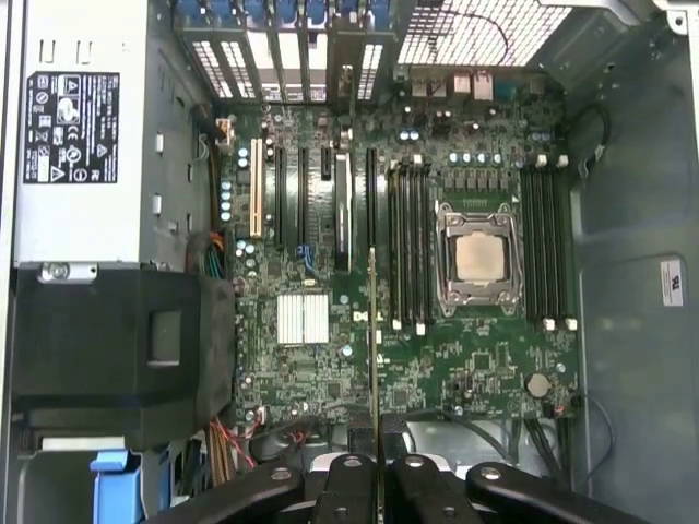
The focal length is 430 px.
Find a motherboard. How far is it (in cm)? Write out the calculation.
Position in the image: (450, 185)
Edges: (392, 98), (405, 412)
Span in the image = √((405 − 392)² + (412 − 98)²) = 314 px
Actual span ≈ 28.6 cm
Depth = focal length × actual span ÷ span in the image = 430 × 28.6 ÷ 314 = 39.2 cm
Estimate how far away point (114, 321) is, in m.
0.229
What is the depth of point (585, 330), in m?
0.382
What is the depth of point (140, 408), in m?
0.234
